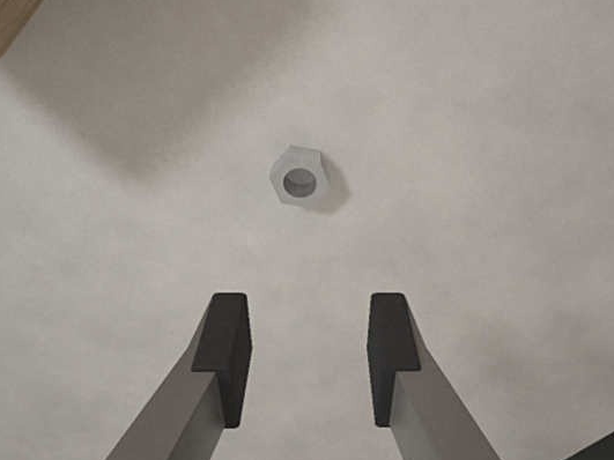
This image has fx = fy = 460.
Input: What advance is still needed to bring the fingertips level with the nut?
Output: 0.114 m
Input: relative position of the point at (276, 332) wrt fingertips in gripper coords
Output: left 0.027 m; down 0.130 m; forward 0.123 m
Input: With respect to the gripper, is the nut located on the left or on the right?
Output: left
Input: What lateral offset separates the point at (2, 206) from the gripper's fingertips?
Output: left 0.163 m
